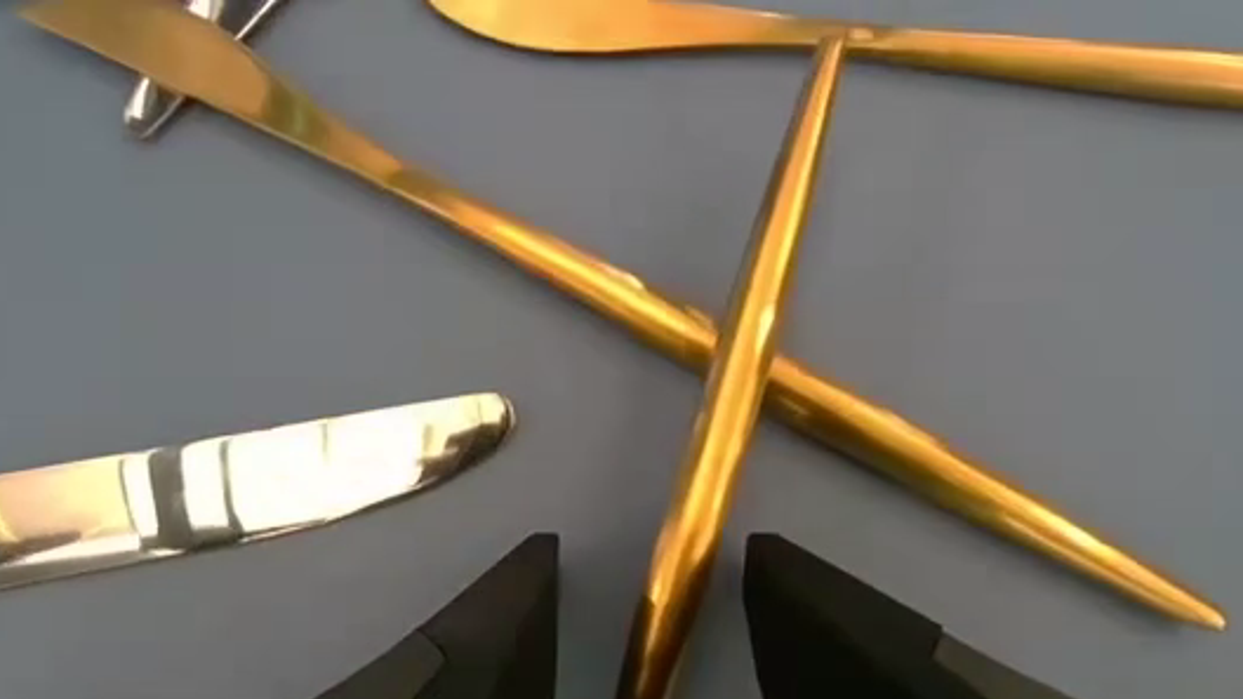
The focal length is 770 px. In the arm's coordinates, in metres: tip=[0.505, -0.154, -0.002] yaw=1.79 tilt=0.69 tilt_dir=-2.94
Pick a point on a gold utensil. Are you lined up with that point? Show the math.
Gold utensil: pixel (156, 38)
Spot straight below the gripper: (649, 564)
Error right in the picture ≈ -0.084 m
Error up in the picture ≈ 0.088 m
Picture right, in the arm's axes = (cos(yaw), sin(yaw)) = (cos(1.79), sin(1.79)) = (-0.217, 0.976)
Picture up, in the arm's axes = (-sin(yaw), cos(yaw)) = (-0.976, -0.217)
Move = error right × picture right + error up × picture up = -0.084 × (-0.217, 0.976) + 0.088 × (-0.976, -0.217) = (-0.068, -0.101) m
New position = tip + move = (0.505, -0.154) + (-0.068, -0.101) = (0.437, -0.255) m
Length of the move = √((-0.068)² + (-0.101)²) = 0.122 m
Lined up (within 0.02 m)? 0.122 ≥ 0.02, so no
